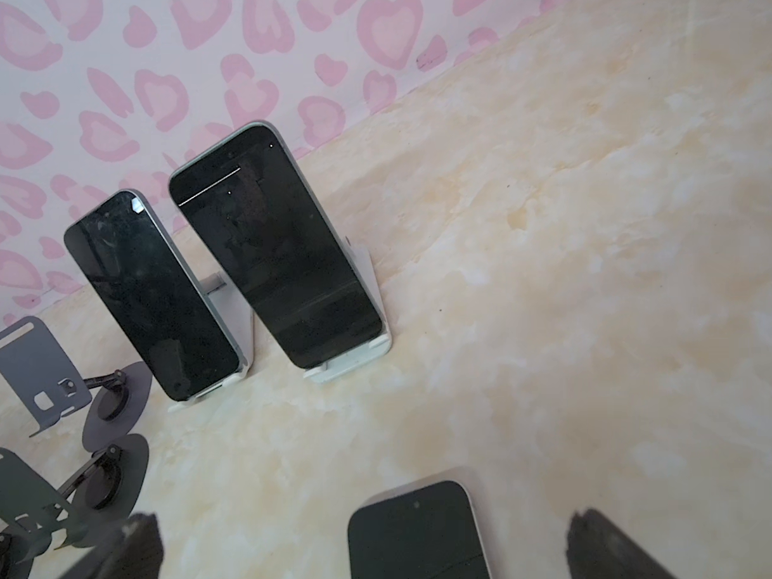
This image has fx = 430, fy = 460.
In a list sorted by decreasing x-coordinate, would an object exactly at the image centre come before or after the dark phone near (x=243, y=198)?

before

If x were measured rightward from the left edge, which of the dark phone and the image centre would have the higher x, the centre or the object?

the centre

